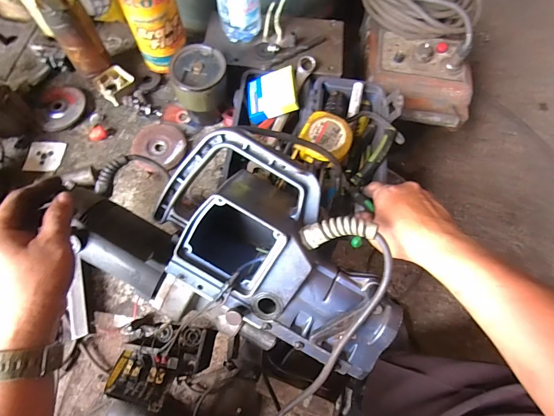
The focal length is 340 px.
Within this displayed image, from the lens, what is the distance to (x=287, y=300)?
14.90 inches

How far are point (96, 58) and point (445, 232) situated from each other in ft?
2.006

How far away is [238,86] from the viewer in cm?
54.9

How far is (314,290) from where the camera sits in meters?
0.391

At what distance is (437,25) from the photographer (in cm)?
62.6

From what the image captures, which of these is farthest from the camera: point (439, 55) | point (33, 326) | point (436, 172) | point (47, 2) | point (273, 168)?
point (436, 172)

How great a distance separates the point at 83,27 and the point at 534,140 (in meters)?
1.125

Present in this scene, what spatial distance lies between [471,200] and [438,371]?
1.823ft

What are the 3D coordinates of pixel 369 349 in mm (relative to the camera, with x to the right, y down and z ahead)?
(108, 167, 394)

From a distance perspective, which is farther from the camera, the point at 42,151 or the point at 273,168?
the point at 42,151

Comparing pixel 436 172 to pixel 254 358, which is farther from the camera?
pixel 436 172

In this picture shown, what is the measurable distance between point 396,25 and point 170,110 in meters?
0.464

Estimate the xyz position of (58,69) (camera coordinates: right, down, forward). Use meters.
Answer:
(-0.406, -0.258, 0.625)

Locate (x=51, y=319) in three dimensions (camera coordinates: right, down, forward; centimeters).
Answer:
(-20.7, 10.2, 30.8)

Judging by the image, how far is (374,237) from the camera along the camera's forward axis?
1.111ft

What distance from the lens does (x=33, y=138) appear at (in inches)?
22.98

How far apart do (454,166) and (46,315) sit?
951 millimetres

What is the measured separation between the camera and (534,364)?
10.21 inches

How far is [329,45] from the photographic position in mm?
574

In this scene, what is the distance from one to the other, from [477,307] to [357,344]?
148 millimetres

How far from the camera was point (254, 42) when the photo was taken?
0.576m

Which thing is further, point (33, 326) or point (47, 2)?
point (47, 2)

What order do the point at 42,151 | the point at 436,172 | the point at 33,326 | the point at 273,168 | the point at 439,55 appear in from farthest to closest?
the point at 436,172, the point at 439,55, the point at 42,151, the point at 273,168, the point at 33,326
